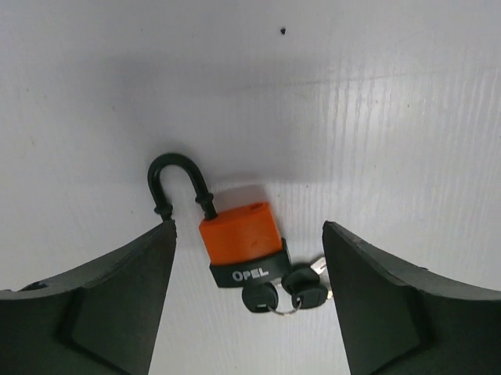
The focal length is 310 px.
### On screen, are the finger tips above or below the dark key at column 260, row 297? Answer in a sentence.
The finger tips appear above the dark key at column 260, row 297 in the image.

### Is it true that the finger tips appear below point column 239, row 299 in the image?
No.

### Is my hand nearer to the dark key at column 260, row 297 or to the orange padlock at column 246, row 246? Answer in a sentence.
The answer is the orange padlock.

